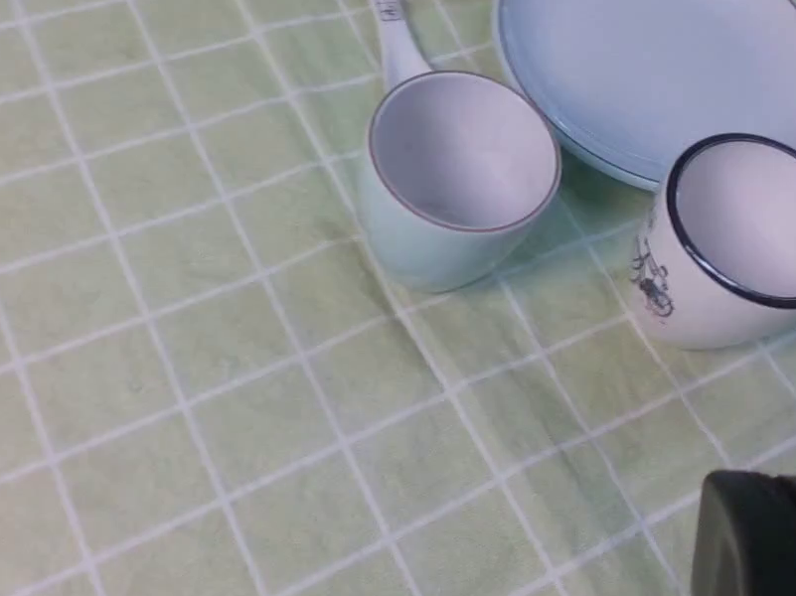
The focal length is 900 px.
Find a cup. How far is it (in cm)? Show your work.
Position in the image: (743, 258)
Edges: (702, 348), (793, 150)
Size in the image = √((793 - 702)² + (348 - 150)²) = 218 px
True size ≈ 8.6 cm
Depth = focal length × true size / size in the image = 900 × 8.6 / 218 = 35.5 cm
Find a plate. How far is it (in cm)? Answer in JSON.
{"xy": [664, 53], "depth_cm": 46.7}
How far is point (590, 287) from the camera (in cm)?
39.8
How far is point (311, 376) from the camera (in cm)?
35.1
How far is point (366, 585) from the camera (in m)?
0.321
